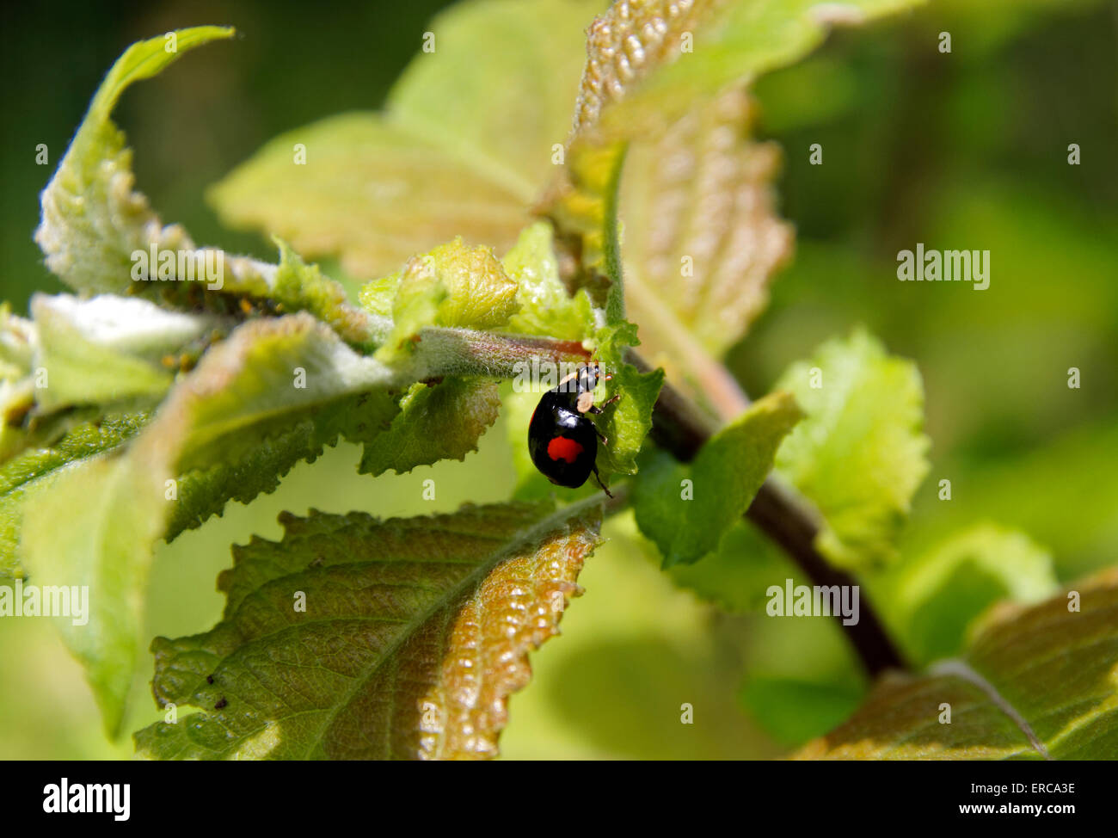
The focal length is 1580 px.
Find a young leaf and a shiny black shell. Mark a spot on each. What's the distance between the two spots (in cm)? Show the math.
Young leaf: at (373, 637), depth ~ 7.8 cm
Shiny black shell: at (565, 433), depth ~ 7.5 cm
Gap across the image ~ 1.4 cm
Depth gap = 7.8 - 7.5 = 0.3 cm
Distance = sqrt(gap across the image**2 + depth gap**2) = sqrt(1.4**2 + 0.3**2) = 1.4 cm
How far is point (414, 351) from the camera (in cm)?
7.2
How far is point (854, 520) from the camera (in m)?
0.095
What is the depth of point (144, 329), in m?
0.068
